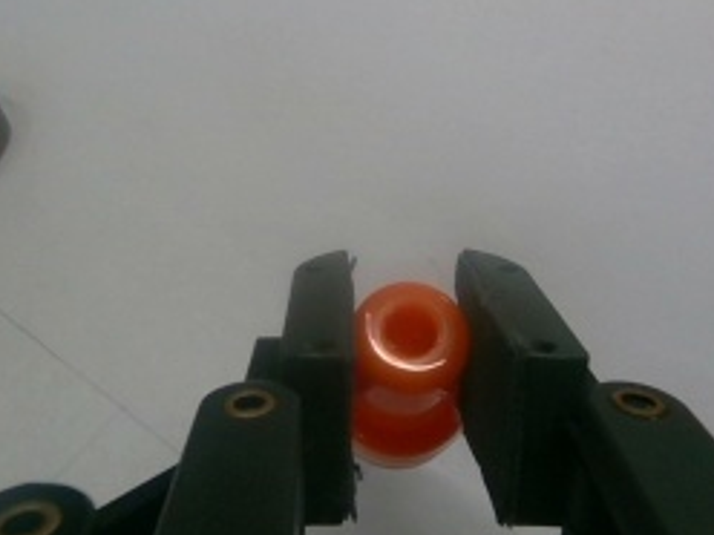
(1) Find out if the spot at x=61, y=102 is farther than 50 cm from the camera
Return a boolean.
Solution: false
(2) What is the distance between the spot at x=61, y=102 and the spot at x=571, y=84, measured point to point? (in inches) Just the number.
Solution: 8.0
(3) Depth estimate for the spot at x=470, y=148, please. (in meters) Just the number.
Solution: 0.217
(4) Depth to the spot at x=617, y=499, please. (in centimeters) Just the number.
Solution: 6.1
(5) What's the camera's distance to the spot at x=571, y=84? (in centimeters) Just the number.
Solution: 23.4
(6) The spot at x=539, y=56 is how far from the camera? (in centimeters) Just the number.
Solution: 24.6
